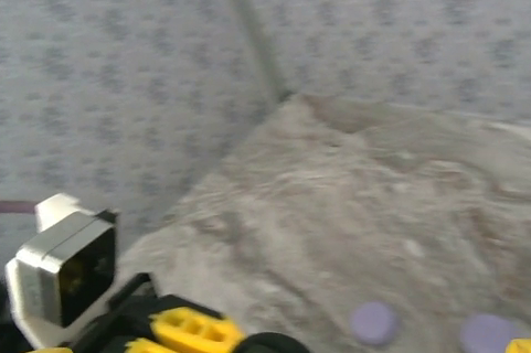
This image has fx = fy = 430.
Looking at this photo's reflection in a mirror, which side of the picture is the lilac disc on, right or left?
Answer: left
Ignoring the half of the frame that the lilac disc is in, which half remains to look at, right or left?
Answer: left
